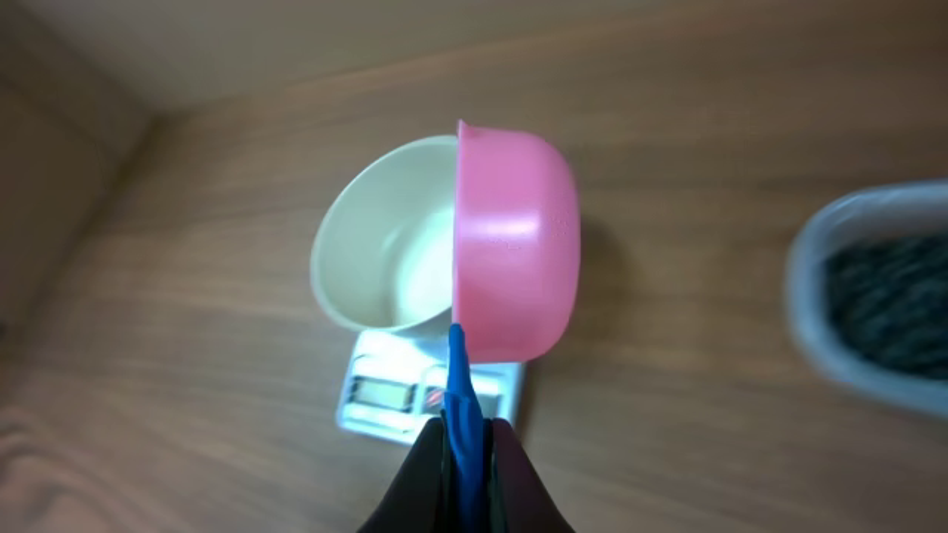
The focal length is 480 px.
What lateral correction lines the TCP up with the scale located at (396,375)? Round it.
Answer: 0.06 m left
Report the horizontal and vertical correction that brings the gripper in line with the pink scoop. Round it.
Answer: 0.01 m right; 0.02 m up
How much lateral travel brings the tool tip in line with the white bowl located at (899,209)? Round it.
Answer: 0.24 m right
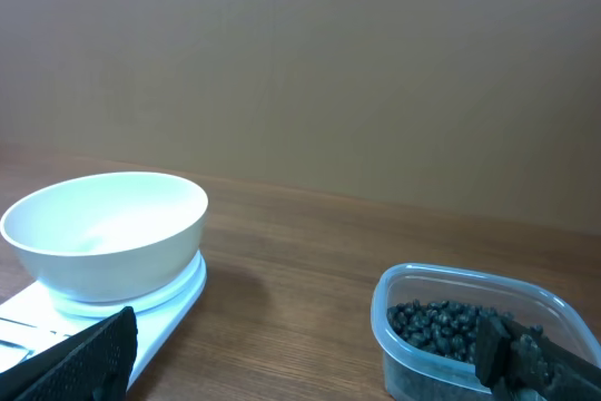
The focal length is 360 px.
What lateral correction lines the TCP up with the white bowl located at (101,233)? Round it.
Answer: 0.23 m left
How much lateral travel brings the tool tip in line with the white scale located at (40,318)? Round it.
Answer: 0.23 m left
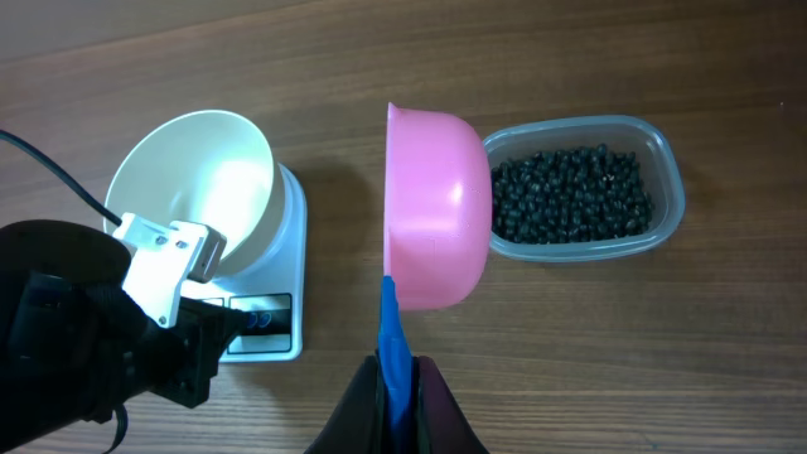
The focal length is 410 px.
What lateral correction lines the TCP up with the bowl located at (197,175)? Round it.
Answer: 0.22 m left
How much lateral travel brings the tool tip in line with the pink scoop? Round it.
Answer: 0.01 m right
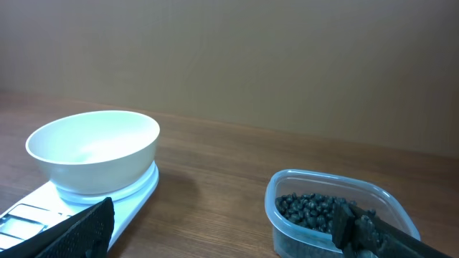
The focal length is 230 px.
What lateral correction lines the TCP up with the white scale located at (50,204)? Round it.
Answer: 0.24 m left
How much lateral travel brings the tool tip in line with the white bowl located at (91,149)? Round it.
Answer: 0.23 m left
